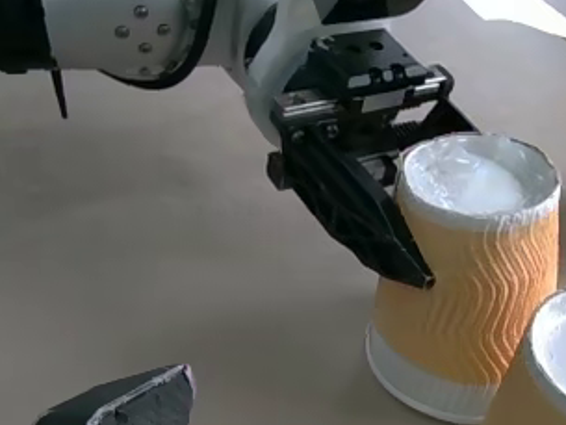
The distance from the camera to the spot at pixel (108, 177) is 38.1 cm.
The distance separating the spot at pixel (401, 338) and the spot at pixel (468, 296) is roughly 3.5 cm.
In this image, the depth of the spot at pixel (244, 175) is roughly 37.9 cm.
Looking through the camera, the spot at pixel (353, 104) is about 26.3 cm away.
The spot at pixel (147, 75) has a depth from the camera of 34.0 cm.
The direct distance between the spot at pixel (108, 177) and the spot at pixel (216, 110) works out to 7.5 cm.
